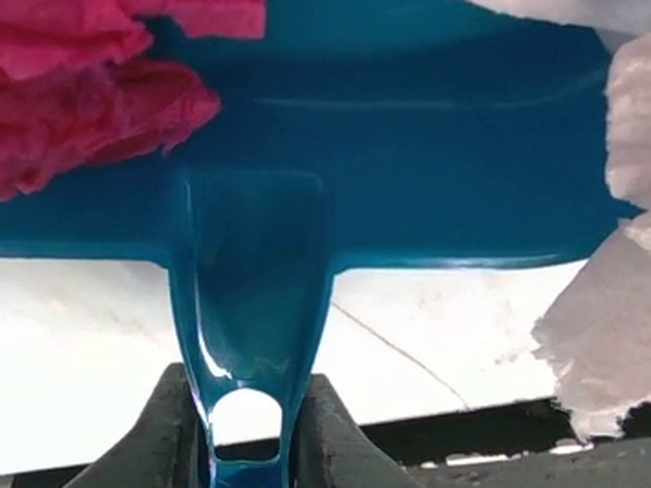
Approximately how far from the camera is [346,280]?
15.0 centimetres

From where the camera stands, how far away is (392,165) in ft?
0.36

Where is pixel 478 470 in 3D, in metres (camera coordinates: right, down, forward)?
(0.043, 0.065, 0.223)

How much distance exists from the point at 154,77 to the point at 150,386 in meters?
0.10

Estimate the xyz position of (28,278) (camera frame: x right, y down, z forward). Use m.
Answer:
(-0.057, 0.007, 0.146)

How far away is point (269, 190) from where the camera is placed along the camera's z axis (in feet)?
0.37

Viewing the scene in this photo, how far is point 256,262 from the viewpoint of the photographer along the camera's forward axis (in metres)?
0.12

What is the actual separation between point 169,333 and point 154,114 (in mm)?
73

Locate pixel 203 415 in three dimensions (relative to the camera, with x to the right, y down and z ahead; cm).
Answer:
(-1.8, 2.5, 11.3)

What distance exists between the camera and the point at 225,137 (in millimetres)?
111

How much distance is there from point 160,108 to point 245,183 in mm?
17

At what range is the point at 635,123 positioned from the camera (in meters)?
0.08

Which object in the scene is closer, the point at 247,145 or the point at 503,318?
the point at 247,145

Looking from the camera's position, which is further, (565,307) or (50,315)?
(50,315)

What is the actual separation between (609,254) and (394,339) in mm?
85

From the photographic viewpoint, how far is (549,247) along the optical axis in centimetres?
10.4

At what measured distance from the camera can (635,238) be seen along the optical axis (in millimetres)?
83

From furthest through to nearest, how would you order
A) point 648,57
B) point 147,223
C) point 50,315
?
point 50,315
point 147,223
point 648,57

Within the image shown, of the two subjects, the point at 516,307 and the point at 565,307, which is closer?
the point at 565,307

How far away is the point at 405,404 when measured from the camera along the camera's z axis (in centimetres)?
19.3

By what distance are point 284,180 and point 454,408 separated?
4.08 inches

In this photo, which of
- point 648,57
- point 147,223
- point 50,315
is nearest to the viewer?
point 648,57
